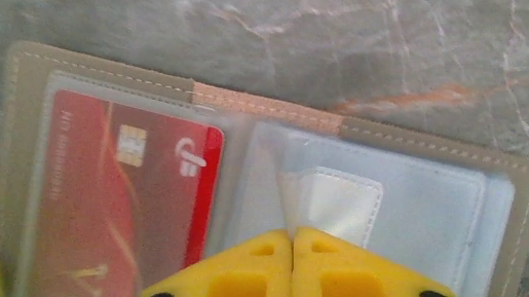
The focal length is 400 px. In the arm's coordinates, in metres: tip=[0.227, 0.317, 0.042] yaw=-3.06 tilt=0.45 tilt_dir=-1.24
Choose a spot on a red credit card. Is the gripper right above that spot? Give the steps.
Red credit card: at (128, 181)
Going straight down, the gripper lands at: (305, 214)
Gap right in the picture ≈ -0.052 m
Gap up in the picture ≈ 0.009 m
Picture right, in the arm's axes = (cos(yaw), sin(yaw)) = (cos(-3.06), sin(-3.06)) = (-0.997, -0.082)
Picture up, in the arm's axes = (-sin(yaw), cos(yaw)) = (0.082, -0.997)
Move = gap right * picture right + gap up * picture up = -0.052 * (-0.997, -0.082) + 0.009 * (0.082, -0.997) = (0.053, -0.005) m
Target = tip + move = (0.227, 0.317) + (0.053, -0.005) = (0.280, 0.312) m
Distance to move = sqrt(0.053^2 + (-0.005)^2) = 0.053 m
Lined up (within 0.02 m)? 0.053 >= 0.02, so no
